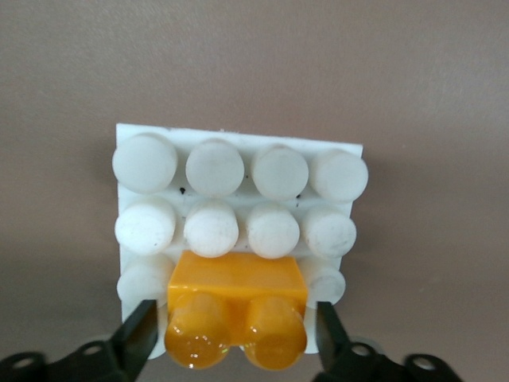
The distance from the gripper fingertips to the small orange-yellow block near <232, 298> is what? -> 1.4 in
